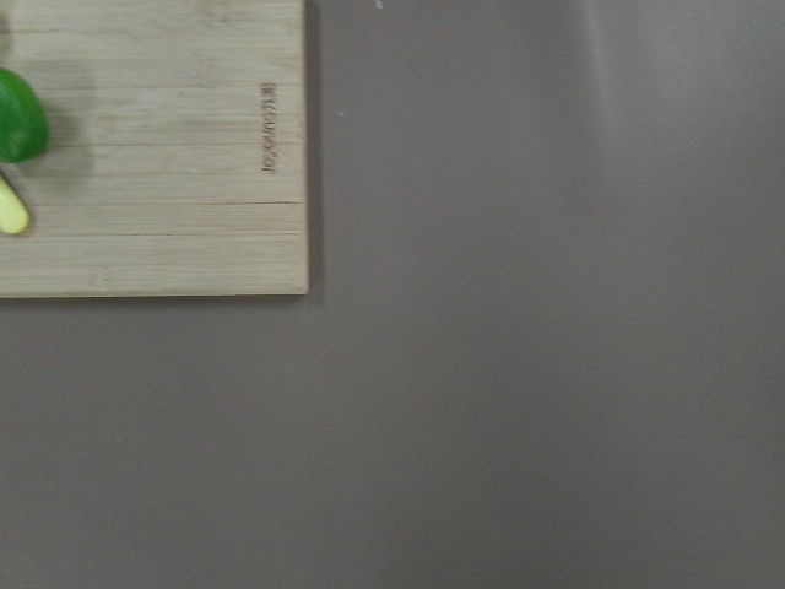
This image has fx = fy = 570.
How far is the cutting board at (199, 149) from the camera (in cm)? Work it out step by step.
Actual span ≈ 18.9 cm
Edges: (47, 149), (306, 149)
Span in the image = 306 - 47 = 259 px
Depth = focal length · actual span / span in the image = 570 · 18.9 / 259 = 41.6 cm
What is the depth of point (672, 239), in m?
0.417
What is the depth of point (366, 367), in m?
0.406
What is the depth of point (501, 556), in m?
0.386
